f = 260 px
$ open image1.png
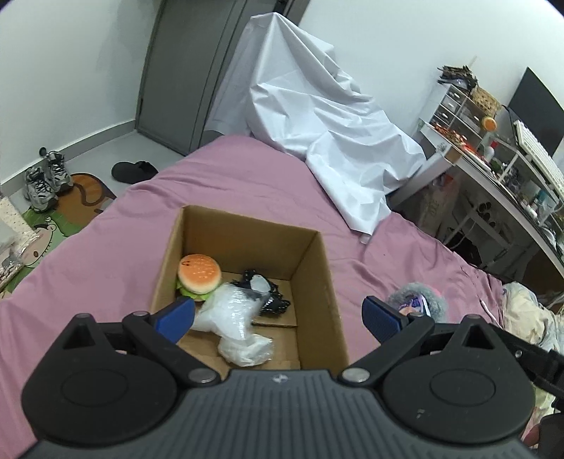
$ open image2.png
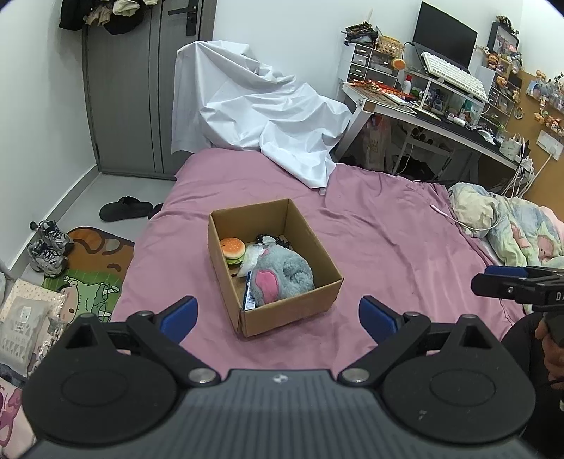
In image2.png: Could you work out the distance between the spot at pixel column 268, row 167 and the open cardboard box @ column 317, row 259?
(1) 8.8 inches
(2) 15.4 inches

(2) 15.4 inches

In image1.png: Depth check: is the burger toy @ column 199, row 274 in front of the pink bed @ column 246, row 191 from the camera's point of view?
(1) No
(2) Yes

(2) Yes

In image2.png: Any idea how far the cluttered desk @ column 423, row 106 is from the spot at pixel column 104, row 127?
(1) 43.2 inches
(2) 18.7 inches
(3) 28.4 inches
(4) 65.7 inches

(4) 65.7 inches

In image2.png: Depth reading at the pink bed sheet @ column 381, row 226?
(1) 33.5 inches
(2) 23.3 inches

(2) 23.3 inches

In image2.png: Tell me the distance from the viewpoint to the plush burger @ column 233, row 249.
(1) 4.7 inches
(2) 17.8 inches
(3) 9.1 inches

(2) 17.8 inches

